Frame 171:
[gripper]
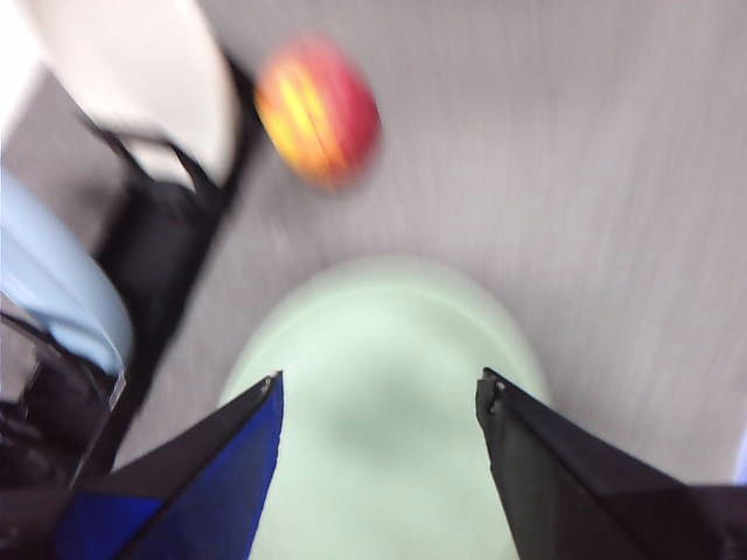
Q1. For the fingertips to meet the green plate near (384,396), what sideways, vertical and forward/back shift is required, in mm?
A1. right by 1 millimetre / down by 103 millimetres / forward by 155 millimetres

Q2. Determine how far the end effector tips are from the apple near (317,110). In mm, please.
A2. 242 millimetres

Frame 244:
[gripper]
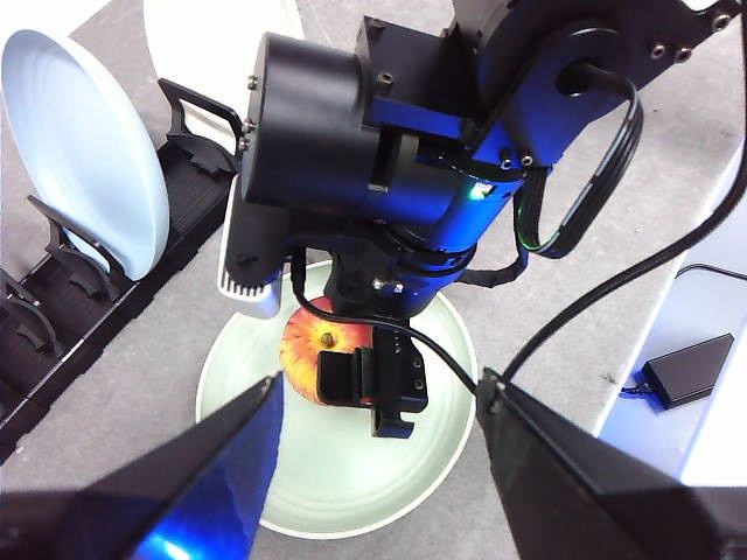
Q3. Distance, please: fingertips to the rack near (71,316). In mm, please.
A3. 412 millimetres

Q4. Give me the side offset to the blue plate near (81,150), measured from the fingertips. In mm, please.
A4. left by 252 millimetres

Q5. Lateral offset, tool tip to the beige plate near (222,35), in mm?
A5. left by 143 millimetres

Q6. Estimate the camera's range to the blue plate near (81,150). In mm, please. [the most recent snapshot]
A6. 445 millimetres

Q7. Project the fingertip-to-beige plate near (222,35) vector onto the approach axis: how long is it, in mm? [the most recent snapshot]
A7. 410 millimetres

